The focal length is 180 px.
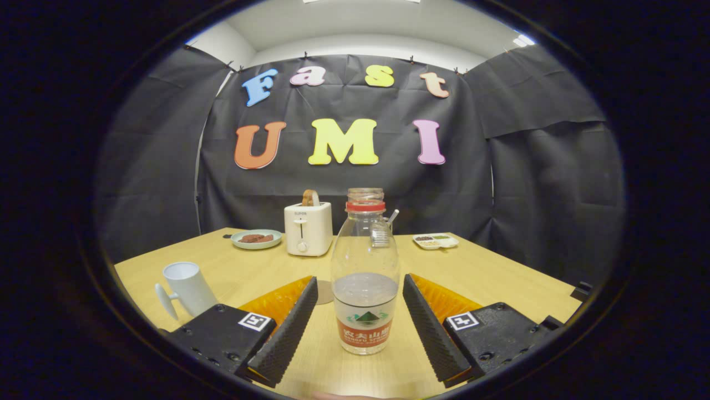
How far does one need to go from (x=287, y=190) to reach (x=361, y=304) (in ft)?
2.680

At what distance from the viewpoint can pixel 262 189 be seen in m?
0.830

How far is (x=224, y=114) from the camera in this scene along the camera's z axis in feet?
2.607

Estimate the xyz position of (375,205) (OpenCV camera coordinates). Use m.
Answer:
(0.012, -0.001, 0.140)

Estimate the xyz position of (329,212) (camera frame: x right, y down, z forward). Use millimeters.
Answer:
(-104, 22, 598)

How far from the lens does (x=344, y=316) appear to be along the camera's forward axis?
0.129 m

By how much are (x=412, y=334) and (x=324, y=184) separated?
779mm

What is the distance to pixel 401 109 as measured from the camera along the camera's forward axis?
0.877 meters

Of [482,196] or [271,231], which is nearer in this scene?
[271,231]

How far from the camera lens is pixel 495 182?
34.64 inches

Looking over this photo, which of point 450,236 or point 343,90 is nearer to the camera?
point 450,236

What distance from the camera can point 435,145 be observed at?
880 millimetres

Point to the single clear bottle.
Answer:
(365, 272)

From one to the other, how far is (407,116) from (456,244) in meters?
0.795

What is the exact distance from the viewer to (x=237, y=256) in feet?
1.419

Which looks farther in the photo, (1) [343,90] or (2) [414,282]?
(1) [343,90]

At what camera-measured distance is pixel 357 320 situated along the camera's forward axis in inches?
4.89

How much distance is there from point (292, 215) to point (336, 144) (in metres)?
0.548
